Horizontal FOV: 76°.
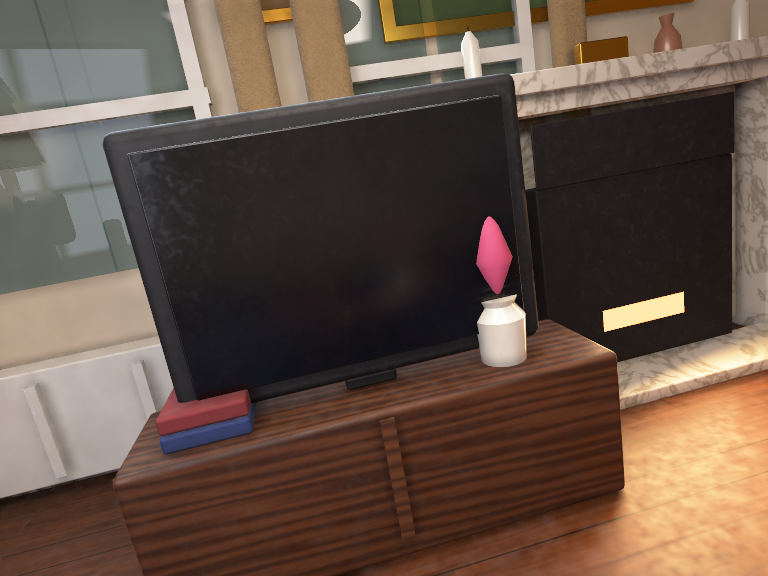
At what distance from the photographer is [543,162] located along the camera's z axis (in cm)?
202.5

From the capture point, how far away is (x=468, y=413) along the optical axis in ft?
4.603

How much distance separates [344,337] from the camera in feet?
4.679

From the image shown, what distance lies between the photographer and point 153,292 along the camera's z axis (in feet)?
4.306

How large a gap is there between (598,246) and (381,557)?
5.039 feet

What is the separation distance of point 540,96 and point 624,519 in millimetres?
1544

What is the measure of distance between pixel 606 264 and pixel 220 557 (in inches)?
73.33

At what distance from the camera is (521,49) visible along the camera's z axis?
2164mm

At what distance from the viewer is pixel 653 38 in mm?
2337

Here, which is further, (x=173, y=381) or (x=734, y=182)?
(x=734, y=182)

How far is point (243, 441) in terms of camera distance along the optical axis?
4.334ft

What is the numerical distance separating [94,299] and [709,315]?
278.9 centimetres

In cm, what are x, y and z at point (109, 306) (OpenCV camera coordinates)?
(-116.7, 7.9, 209.8)

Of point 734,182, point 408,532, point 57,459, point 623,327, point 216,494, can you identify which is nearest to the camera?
point 216,494

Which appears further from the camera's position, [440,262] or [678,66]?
[678,66]

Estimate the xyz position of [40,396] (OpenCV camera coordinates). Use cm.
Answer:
(-135.8, 42.9, 195.2)

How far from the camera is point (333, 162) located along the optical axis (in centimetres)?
132.2

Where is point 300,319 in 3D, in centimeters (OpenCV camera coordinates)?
(-23.5, 8.9, 139.0)

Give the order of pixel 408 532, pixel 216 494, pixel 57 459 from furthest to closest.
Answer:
pixel 57 459
pixel 408 532
pixel 216 494

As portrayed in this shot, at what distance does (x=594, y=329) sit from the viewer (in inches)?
88.38

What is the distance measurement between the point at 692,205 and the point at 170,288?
7.166ft

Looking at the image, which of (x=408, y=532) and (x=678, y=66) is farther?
(x=678, y=66)

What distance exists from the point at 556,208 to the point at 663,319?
78.4 centimetres
